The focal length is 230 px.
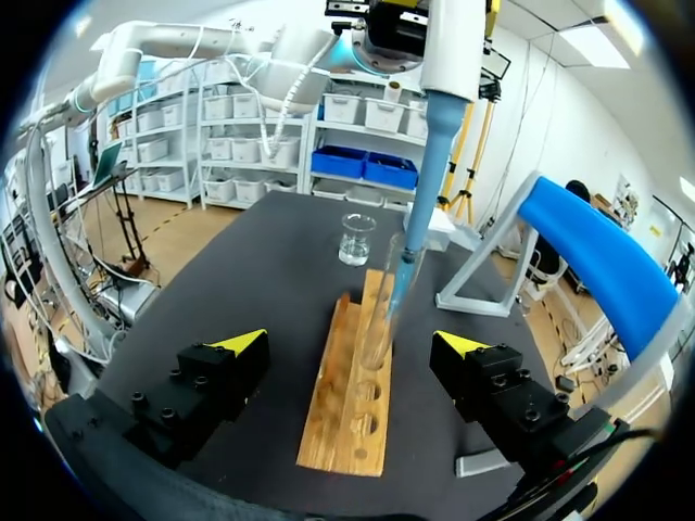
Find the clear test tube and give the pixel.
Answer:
(382, 297)

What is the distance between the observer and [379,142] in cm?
208.5

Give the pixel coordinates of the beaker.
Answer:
(355,239)

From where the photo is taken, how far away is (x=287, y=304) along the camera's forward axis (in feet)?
1.11

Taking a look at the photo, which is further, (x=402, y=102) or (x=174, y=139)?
(x=174, y=139)

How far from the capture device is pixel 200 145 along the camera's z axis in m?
1.74

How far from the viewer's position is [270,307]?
0.33 m

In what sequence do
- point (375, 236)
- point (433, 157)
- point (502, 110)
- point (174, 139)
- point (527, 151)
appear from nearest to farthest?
1. point (433, 157)
2. point (375, 236)
3. point (502, 110)
4. point (527, 151)
5. point (174, 139)

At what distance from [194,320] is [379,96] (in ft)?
7.20

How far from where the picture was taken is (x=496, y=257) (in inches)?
87.21

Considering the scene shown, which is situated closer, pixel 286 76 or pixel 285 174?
pixel 286 76

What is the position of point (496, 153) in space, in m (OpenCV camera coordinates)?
(1.513, -1.046, 1.882)

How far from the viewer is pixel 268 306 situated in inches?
12.88

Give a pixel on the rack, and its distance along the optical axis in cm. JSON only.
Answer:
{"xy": [353, 392], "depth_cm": 16.2}

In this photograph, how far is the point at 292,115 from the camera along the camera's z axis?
161.6cm

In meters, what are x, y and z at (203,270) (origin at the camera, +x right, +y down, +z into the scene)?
(-0.275, 0.032, 0.360)

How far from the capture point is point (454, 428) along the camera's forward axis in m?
0.20

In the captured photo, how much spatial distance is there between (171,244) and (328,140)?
1.81 meters

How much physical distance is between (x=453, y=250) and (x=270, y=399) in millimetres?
525

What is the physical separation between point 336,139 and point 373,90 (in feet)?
2.08
